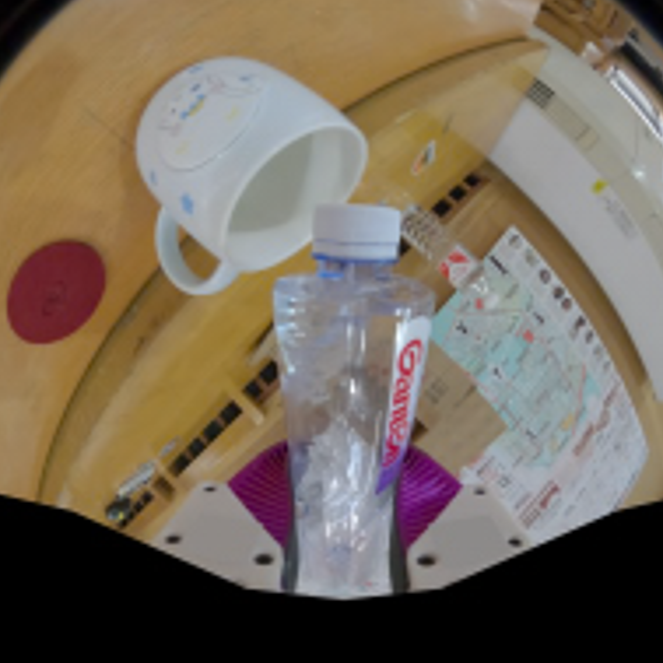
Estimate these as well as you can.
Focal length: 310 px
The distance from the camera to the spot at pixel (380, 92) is 8.8 inches.
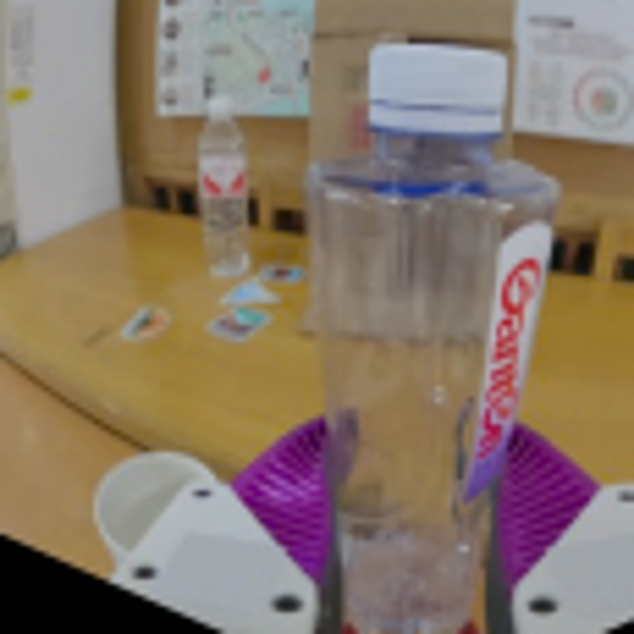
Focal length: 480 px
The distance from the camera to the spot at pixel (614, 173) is 22.0 inches.
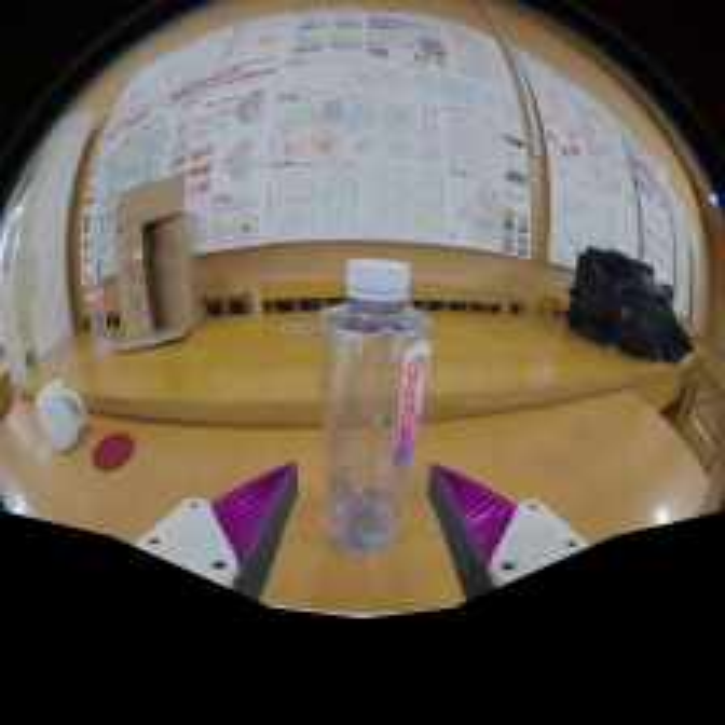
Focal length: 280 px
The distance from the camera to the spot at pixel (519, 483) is 10.8 inches.
